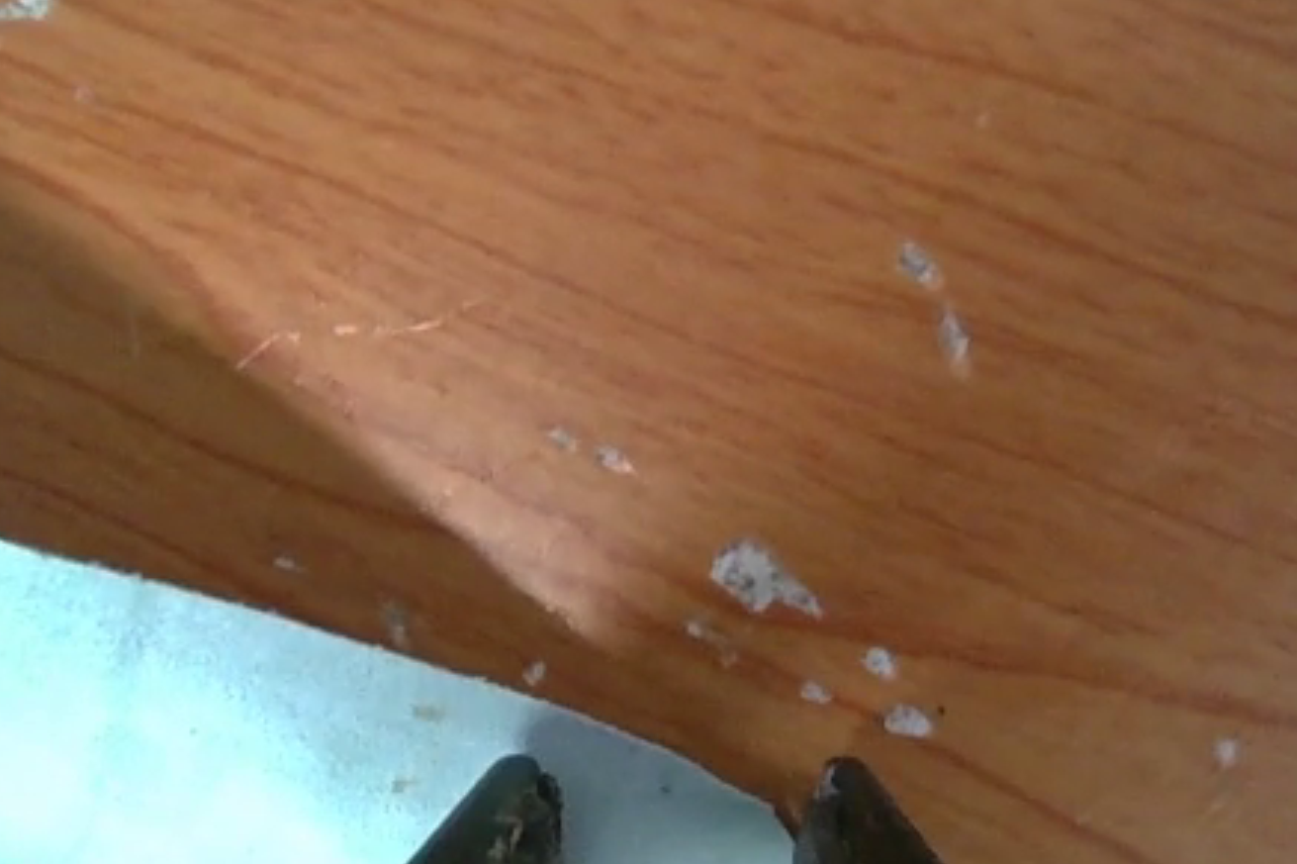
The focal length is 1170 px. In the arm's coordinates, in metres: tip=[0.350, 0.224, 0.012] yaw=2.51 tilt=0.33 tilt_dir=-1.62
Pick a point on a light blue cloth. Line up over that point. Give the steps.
Light blue cloth: at (54, 812)
Spot straight below the gripper: (687, 788)
Offset right in the picture ≈ -0.062 m
Offset up in the picture ≈ -0.010 m
Picture right, in the arm's axes = (cos(yaw), sin(yaw)) = (cos(2.51), sin(2.51)) = (-0.807, 0.590)
Picture up, in the arm's axes = (-sin(yaw), cos(yaw)) = (-0.590, -0.807)
Move = offset right * picture right + offset up * picture up = -0.062 * (-0.807, 0.590) + (-0.010) * (-0.590, -0.807) = (0.056, -0.029) m
Target = tip + move = (0.350, 0.224) + (0.056, -0.029) = (0.406, 0.195) m
Length of the move = sqrt(0.056^2 + (-0.029)^2) = 0.063 m
Already lined up (within 0.02 m)? 0.063 >= 0.02, so no
